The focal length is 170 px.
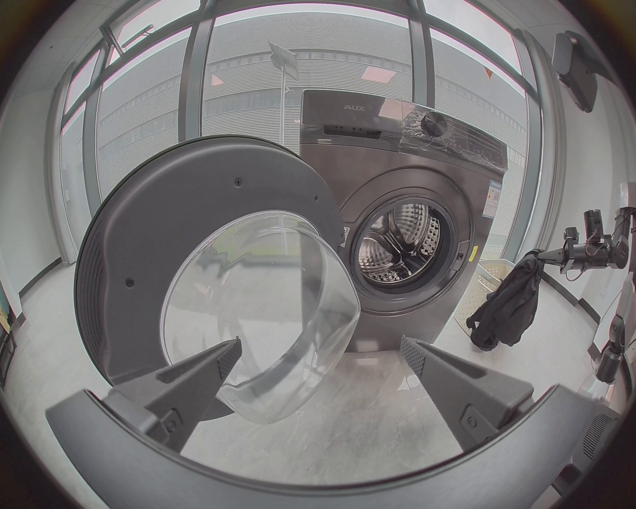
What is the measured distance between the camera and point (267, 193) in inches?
7.16

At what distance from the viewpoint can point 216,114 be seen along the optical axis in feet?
2.76

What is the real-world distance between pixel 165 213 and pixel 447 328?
1.11m

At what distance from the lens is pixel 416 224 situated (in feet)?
2.29

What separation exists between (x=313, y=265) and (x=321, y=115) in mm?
297

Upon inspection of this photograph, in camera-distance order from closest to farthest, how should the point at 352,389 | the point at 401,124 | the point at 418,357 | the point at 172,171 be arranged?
the point at 418,357 → the point at 172,171 → the point at 401,124 → the point at 352,389

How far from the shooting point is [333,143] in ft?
1.05

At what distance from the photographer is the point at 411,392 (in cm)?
47.8

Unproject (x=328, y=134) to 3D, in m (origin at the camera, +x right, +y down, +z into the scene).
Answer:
(0.024, -0.248, 0.311)

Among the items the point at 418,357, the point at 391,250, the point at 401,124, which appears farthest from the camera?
the point at 391,250

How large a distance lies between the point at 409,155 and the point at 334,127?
17.5cm

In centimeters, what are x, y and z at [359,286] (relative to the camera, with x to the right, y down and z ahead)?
(12.4, 9.5, 49.1)

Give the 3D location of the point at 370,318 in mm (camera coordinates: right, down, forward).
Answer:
(179, 215, 542)

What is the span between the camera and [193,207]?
0.12 metres

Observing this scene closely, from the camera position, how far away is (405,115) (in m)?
0.28

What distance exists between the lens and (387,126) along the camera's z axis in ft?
0.95

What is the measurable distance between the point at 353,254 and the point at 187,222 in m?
0.38

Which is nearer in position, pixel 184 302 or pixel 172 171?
pixel 172 171

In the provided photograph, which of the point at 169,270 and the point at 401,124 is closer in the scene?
the point at 169,270

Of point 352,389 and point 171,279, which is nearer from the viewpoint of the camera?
point 171,279

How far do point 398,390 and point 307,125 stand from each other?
2.777 ft

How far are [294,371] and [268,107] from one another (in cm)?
129.1

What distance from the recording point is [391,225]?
699mm
